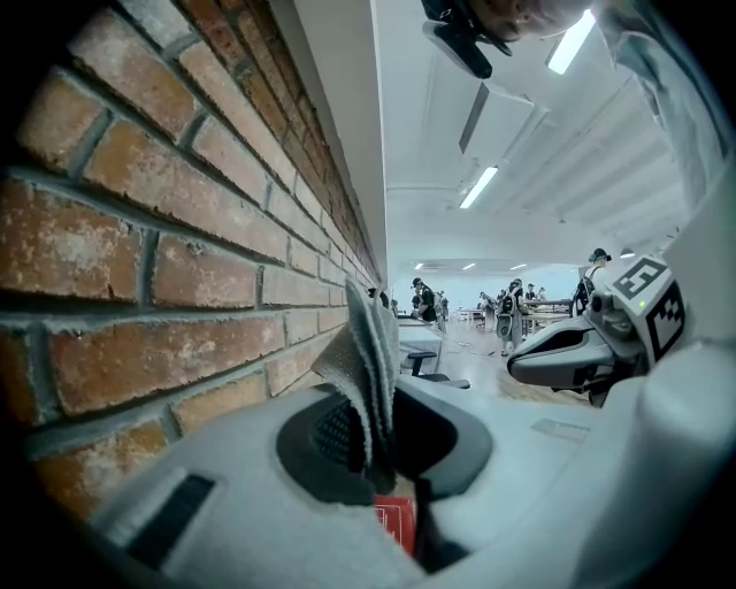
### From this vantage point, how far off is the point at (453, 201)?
2.90 m

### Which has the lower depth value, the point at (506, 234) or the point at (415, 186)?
the point at (415, 186)

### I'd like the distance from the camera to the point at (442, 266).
4.42 m

